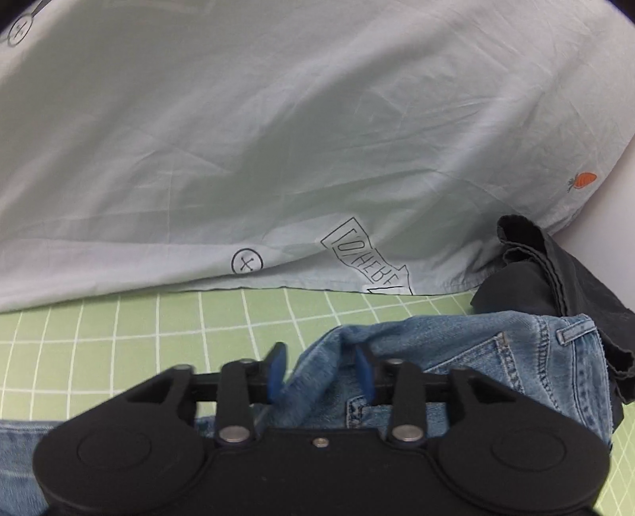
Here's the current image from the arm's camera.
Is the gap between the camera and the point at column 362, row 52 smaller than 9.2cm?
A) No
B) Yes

A) No

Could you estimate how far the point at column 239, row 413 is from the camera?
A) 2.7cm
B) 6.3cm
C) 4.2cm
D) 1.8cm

B) 6.3cm

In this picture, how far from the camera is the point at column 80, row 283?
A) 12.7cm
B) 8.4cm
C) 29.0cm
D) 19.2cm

D) 19.2cm

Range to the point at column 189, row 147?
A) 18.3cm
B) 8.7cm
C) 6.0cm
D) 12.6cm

A) 18.3cm

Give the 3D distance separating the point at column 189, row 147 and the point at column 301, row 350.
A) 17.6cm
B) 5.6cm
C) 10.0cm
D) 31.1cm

A) 17.6cm

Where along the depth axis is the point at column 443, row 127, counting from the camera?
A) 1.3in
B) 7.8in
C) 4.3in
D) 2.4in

B) 7.8in

